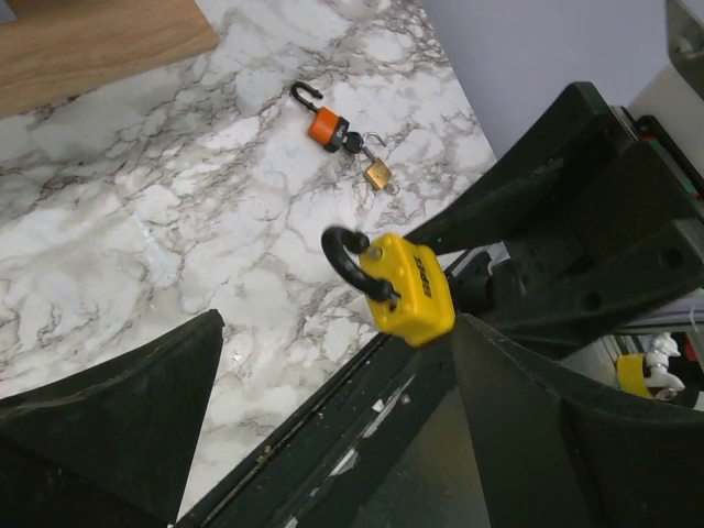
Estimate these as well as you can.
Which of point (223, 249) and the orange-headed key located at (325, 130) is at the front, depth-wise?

Of point (223, 249) and the orange-headed key located at (325, 130), nearest the camera position is point (223, 249).

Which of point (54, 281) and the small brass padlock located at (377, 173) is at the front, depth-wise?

Of point (54, 281) and the small brass padlock located at (377, 173), nearest the camera position is point (54, 281).

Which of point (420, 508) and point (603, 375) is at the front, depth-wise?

Of point (420, 508) and point (603, 375), nearest the camera position is point (420, 508).

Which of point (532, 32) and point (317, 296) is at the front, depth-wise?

Of point (532, 32) and point (317, 296), nearest the camera position is point (317, 296).

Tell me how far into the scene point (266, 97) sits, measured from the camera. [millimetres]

The distance from the camera to point (266, 97) is 512 millimetres.

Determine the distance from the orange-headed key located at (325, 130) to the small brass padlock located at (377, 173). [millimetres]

The orange-headed key located at (325, 130) and the small brass padlock located at (377, 173) sit about 95 millimetres from each other.

